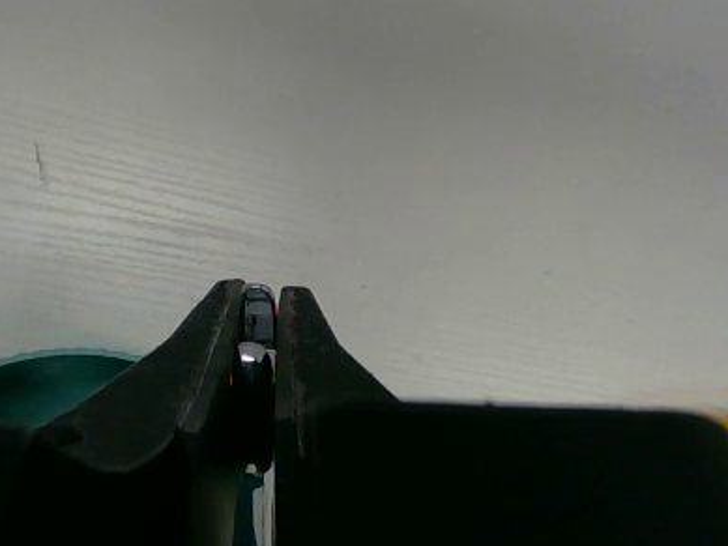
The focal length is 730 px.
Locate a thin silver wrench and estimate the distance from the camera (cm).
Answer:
(251, 356), 11.3 cm

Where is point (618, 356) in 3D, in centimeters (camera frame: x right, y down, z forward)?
(11.4, 3.7, 34.7)

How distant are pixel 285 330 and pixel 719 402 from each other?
30.1 cm

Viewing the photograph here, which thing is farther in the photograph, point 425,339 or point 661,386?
point 661,386

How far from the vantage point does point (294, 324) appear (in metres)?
0.117

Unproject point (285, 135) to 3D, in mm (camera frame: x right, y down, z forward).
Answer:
(-35, -61, 319)

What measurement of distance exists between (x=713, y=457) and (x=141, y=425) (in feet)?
0.189

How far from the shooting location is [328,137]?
32.3 centimetres

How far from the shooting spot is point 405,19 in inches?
13.23

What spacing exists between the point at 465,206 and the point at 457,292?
39 millimetres

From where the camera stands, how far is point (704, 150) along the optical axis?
0.366 meters

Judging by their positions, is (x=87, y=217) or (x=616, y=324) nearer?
(x=87, y=217)

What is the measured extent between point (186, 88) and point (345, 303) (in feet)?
0.383

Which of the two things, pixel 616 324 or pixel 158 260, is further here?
pixel 616 324

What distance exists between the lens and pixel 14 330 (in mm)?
286

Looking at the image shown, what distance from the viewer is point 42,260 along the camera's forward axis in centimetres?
29.0

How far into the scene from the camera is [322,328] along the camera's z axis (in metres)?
0.118

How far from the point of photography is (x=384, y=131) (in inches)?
12.96
